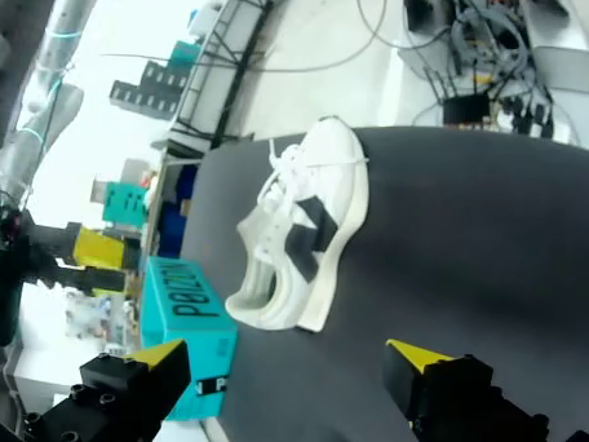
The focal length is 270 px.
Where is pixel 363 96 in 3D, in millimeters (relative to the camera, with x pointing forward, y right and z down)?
(1442, 402, -731)

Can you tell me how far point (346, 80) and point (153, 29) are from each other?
2474 mm

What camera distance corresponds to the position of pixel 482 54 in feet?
2.363

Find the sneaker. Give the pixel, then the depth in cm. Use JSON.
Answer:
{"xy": [300, 235], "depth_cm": 31.2}

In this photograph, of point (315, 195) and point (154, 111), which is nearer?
point (315, 195)

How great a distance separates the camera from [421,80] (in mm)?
1076

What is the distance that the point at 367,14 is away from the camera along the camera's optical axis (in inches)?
59.79

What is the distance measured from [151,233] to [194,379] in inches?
88.66

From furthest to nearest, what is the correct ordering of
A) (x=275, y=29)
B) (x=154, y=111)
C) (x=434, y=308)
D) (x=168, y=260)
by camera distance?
(x=275, y=29) > (x=154, y=111) > (x=168, y=260) > (x=434, y=308)

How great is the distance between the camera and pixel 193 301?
1.893 ft

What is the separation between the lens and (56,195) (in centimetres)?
216.5

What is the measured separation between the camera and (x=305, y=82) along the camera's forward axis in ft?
6.478

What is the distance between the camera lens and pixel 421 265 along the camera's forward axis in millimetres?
255

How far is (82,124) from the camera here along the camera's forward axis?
2.179 meters

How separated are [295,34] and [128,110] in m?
1.896

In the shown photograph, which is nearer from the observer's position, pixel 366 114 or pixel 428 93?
pixel 428 93

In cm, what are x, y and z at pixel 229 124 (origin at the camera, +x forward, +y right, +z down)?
(312.1, -78.3, -118.2)

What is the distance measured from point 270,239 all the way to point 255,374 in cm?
31.3
